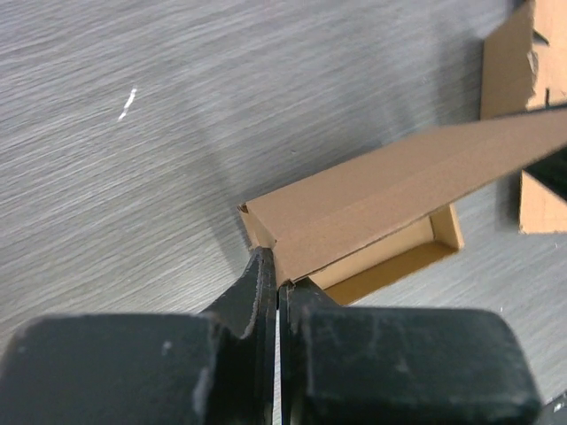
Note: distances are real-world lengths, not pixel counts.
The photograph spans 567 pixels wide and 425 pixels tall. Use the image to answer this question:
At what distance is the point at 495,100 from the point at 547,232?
12.8 cm

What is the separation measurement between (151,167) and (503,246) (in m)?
0.288

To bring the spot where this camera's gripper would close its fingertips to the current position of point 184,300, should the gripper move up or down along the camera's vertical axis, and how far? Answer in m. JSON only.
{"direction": "down", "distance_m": 0.041}

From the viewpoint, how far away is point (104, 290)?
0.229 m

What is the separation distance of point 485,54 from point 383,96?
93 mm

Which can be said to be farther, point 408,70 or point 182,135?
point 408,70

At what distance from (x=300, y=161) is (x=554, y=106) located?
147 mm

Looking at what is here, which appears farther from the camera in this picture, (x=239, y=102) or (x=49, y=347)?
(x=239, y=102)

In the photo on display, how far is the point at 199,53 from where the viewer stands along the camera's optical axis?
23.0 cm

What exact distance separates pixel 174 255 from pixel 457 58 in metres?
0.262

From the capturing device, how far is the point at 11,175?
212 mm

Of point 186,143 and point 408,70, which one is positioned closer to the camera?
point 186,143

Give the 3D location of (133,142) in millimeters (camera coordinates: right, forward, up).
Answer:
(-98, 226, 47)

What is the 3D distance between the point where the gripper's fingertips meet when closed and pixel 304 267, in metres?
0.044

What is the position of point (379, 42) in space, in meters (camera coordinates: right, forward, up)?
(0.071, 0.257, 0.128)

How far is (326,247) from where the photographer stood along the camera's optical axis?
0.368 ft

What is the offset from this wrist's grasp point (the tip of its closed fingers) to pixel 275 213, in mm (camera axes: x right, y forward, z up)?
(-1, 3, 18)

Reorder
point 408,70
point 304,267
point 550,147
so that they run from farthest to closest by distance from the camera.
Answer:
point 408,70
point 550,147
point 304,267

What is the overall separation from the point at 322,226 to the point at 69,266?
18.6 centimetres

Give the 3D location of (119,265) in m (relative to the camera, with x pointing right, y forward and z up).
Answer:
(-0.110, 0.229, -0.034)

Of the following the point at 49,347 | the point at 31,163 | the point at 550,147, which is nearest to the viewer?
the point at 49,347

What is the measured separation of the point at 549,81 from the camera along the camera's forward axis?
0.948 ft

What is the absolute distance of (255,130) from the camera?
9.54 inches

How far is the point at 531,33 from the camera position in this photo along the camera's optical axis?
21.6 cm

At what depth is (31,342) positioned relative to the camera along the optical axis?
32mm

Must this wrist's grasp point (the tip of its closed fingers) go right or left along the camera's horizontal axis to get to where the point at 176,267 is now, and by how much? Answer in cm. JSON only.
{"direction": "left", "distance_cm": 7.0}

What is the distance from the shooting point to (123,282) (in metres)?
0.231
